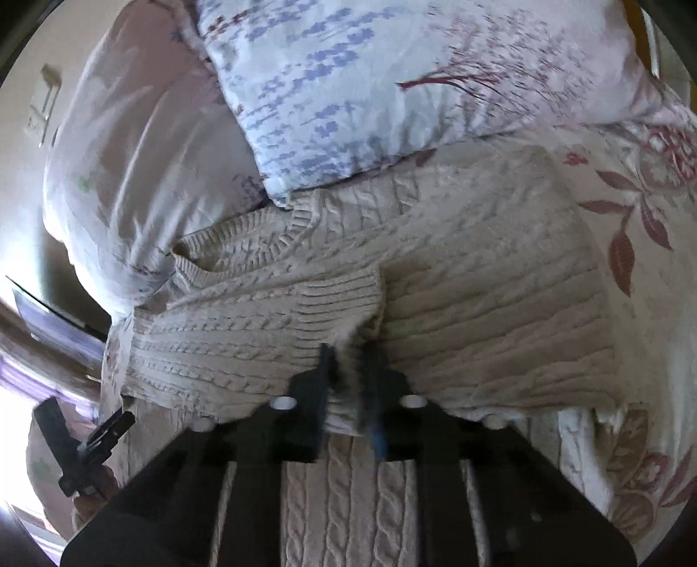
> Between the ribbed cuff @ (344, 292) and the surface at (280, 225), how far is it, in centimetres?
I get 11.7 centimetres.
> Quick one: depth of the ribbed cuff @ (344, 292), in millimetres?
145 millimetres from the camera.
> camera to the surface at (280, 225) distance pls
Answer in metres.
0.229 metres from the camera.
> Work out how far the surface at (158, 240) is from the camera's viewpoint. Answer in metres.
Depth: 0.261 metres.
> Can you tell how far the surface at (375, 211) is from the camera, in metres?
It's about 0.173 metres away.
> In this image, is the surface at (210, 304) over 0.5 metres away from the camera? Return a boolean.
False
